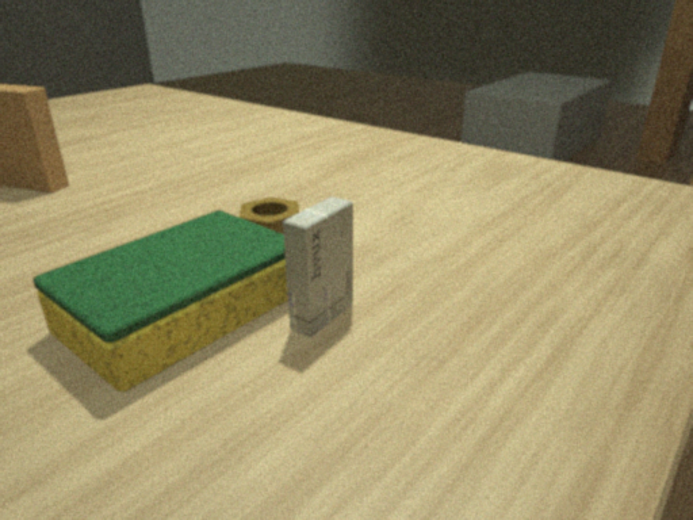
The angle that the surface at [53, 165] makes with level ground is 90 degrees.
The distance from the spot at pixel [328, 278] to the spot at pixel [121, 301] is 9.3 cm.
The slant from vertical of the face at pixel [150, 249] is 90 degrees.
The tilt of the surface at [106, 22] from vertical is 0 degrees.
